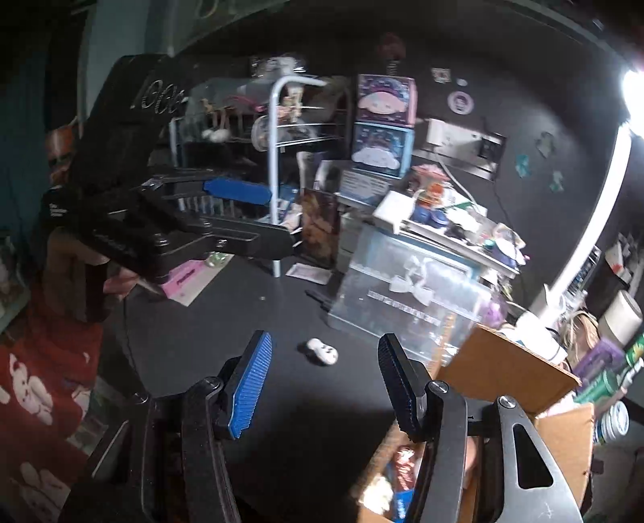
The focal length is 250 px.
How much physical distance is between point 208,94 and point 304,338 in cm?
52.2

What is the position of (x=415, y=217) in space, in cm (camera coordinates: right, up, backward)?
(14.9, 9.0, -36.7)

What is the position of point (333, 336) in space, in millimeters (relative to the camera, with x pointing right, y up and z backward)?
(18, -99, -381)

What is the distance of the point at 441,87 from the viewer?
344mm

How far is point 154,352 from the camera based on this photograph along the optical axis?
12.40 inches

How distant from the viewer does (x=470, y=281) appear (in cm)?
32.2

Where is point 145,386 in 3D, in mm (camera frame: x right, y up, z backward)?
(-258, -166, -265)

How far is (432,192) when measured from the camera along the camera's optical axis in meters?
0.375

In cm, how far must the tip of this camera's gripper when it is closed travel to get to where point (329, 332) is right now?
26.3

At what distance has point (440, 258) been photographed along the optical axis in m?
0.344

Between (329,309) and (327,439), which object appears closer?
(327,439)

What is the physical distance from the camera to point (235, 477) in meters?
0.198

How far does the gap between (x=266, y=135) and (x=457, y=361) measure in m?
0.384

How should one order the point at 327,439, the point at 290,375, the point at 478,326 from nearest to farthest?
the point at 478,326
the point at 327,439
the point at 290,375

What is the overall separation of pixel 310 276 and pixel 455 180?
0.360m

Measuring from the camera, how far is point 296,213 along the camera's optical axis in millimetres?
483

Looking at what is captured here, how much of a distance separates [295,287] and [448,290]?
0.894 ft

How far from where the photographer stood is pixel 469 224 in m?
0.357

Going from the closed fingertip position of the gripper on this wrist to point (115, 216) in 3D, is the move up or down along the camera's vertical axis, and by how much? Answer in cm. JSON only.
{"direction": "up", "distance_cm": 6.9}

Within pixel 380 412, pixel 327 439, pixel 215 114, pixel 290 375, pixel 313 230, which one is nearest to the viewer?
pixel 327 439

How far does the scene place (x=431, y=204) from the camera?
375mm

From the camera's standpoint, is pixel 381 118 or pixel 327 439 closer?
pixel 327 439

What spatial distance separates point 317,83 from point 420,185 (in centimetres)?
26.0

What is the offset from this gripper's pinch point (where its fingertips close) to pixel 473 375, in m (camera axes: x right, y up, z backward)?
(0.141, -0.059, -0.058)

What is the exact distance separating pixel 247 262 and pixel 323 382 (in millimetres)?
308

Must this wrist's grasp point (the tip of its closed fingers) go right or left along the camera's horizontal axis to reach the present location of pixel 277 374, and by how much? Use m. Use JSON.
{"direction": "left", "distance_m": 0.063}
